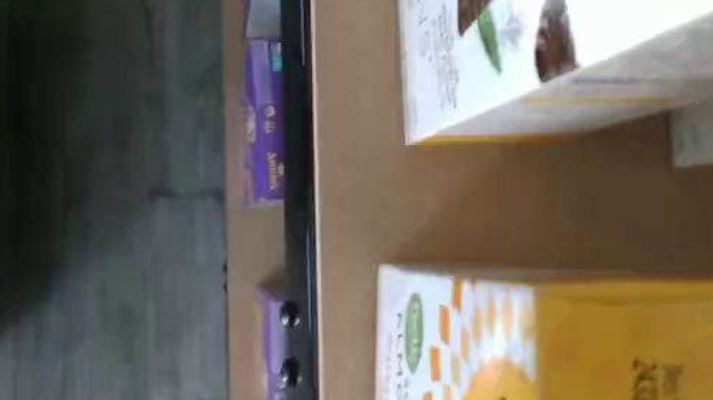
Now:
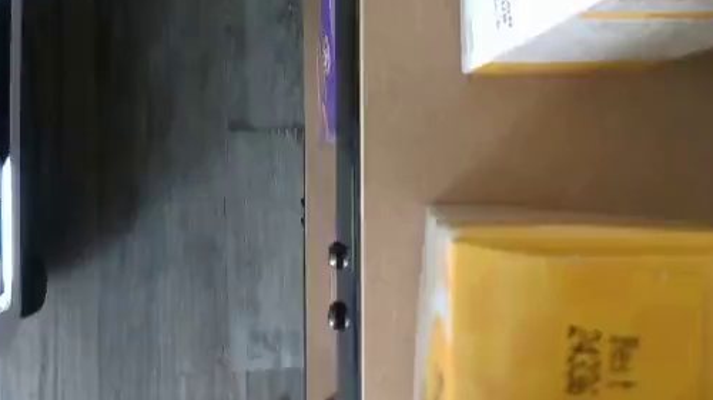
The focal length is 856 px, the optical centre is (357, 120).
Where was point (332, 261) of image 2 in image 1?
[284, 320]
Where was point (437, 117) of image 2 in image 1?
[385, 184]
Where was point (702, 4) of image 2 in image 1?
[616, 93]
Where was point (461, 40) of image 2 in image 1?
[404, 115]
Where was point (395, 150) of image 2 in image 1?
[349, 214]
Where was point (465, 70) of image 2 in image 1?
[409, 141]
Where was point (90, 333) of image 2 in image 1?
out of view
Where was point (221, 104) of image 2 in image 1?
[141, 172]
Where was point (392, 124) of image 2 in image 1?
[346, 191]
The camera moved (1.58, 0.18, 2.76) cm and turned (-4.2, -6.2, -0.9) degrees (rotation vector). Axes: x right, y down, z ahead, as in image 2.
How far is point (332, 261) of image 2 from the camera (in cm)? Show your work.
Match in image 1: (284, 320)
Lens distortion: small
Corrected for the turn = (284, 320) rotated by (4.2, 6.2, 0.9) degrees = (375, 254)
Shift in x = 375 - 332 = 43 px
Pixels from centre = 375 - 357 = 18 px
Depth = (focal length * move right - pixels from centre * move ahead) / shift = (856 * 1.58 - 18 * 2.76) / 43 = (1352.48 - 49.68) / 43 = 1302.8 / 43 = 30.3 cm
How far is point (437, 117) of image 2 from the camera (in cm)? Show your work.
Match in image 1: (385, 184)
Lens distortion: small
Corrected for the turn = (385, 184) rotated by (4.2, 6.2, 0.9) degrees = (478, 123)
Shift in x = 478 - 437 = 41 px
Pixels from centre = 478 - 357 = 121 px
Depth = (focal length * move right - pixels from centre * move ahead) / shift = (856 * 1.58 - 121 * 2.76) / 41 = (1352.48 - 333.96) / 41 = 1018.52 / 41 = 24.8 cm
